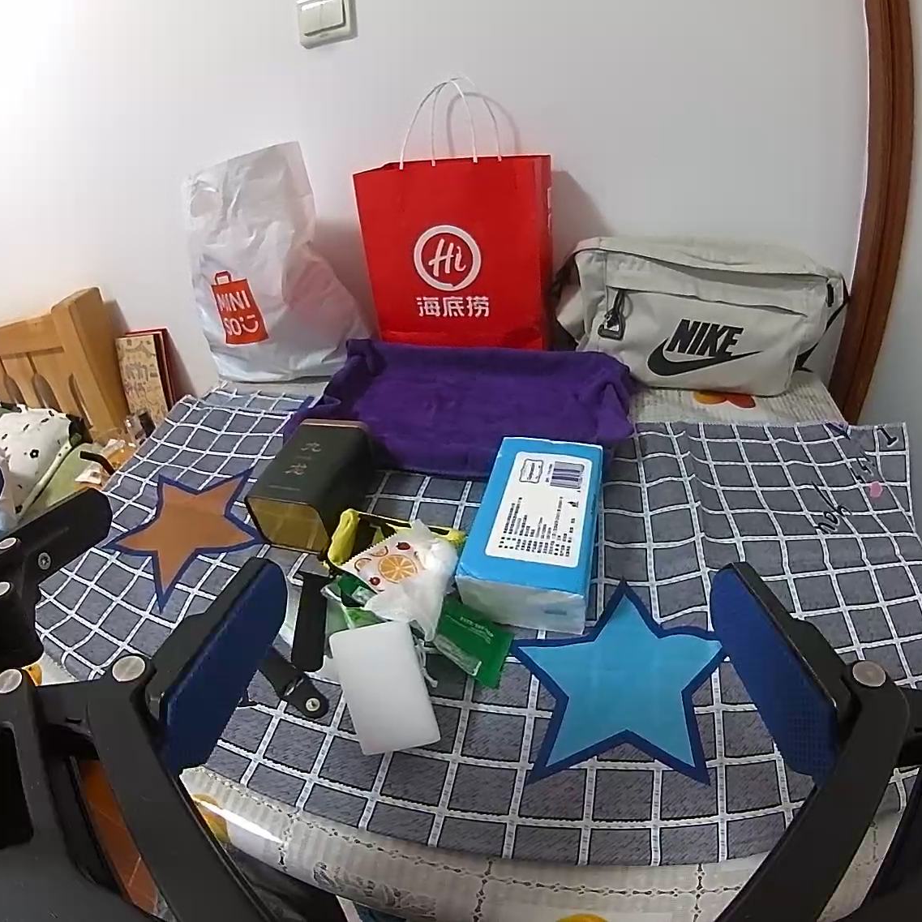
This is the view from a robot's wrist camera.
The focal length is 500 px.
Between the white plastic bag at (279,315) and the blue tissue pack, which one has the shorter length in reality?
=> the blue tissue pack
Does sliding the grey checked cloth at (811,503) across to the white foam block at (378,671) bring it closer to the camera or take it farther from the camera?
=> closer
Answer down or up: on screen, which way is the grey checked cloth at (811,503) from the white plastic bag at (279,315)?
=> down
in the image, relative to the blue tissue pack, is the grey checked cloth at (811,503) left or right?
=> right
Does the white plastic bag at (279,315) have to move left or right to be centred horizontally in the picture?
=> right
